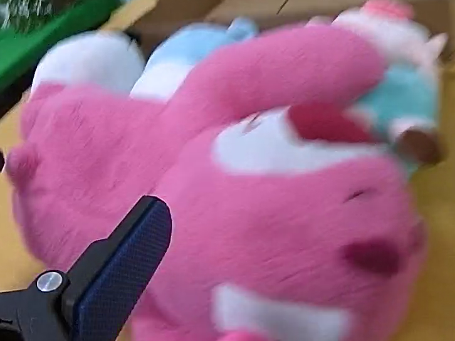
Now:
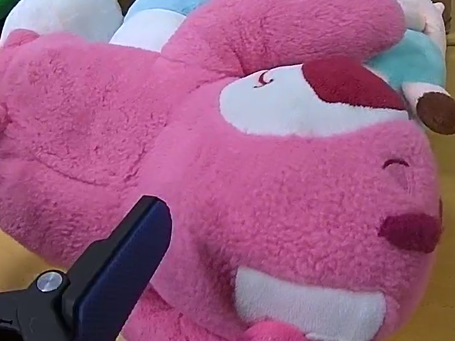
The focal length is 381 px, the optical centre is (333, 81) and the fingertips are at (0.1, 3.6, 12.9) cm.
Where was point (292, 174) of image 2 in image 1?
[268, 205]
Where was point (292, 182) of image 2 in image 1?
[267, 211]
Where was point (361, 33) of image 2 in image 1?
[338, 79]
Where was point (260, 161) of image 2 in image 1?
[241, 195]
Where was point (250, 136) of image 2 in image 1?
[235, 175]
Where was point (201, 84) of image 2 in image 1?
[202, 129]
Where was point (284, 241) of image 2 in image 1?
[257, 261]
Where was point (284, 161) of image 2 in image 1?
[261, 194]
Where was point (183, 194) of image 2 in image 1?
[180, 223]
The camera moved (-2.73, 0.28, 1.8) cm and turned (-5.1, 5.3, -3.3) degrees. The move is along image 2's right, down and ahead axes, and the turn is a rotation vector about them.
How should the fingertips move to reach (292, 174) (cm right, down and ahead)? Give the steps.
In image 1: (268, 205)
Lens distortion: small
Corrected for the turn = (268, 205) rotated by (5.1, -5.3, 3.3) degrees = (227, 166)
Disparity in x = 227 - 292 = -65 px
Pixels from centre = 227 - 333 = -106 px
Depth = (focal length * move right - pixels from centre * move ahead) / disparity = (381 * (-2.73) - (-106) * 1.8) / (-65) = (-1040.13 - (-190.8)) / (-65) = -849.33 / (-65) = 13.1 cm
Right of the camera = (x - centre x) * depth / focal length = (292 - 333) * 13.1 / 381 = -1.4 cm
Down from the camera = (y - centre y) * depth / focal length = (174 - 81) * 13.1 / 381 = 3.2 cm
Offset = (right, down, depth) - fingertips = (-1.4, 3.2, 13.1) - (0.1, 3.6, 12.9) = (-1.5, -0.4, 0.2) cm
Between the fingers? yes
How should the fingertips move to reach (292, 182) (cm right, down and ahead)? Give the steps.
In image 1: (267, 211)
Lens distortion: small
Corrected for the turn = (267, 211) rotated by (5.1, -5.3, 3.3) degrees = (226, 172)
Disparity in x = 226 - 292 = -66 px
Pixels from centre = 226 - 333 = -107 px
Depth = (focal length * move right - pixels from centre * move ahead) / disparity = (381 * (-2.73) - (-107) * 1.8) / (-66) = (-1040.13 - (-192.6)) / (-66) = -847.53 / (-66) = 12.8 cm
Right of the camera = (x - centre x) * depth / focal length = (292 - 333) * 12.8 / 381 = -1.4 cm
Down from the camera = (y - centre y) * depth / focal length = (182 - 81) * 12.8 / 381 = 3.4 cm
Offset = (right, down, depth) - fingertips = (-1.4, 3.4, 12.8) - (0.1, 3.6, 12.9) = (-1.5, -0.2, -0.1) cm
Between the fingers? yes
